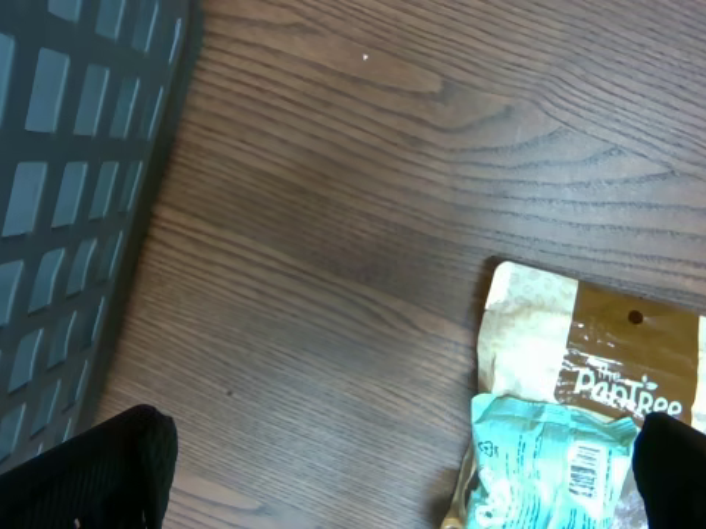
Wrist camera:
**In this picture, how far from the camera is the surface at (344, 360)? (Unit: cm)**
29.0

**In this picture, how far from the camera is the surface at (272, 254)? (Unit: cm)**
28.6

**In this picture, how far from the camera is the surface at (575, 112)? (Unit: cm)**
24.4

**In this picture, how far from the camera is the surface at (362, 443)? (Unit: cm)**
29.8

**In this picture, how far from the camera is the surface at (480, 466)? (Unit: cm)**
25.3

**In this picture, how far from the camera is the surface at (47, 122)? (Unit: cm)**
16.7

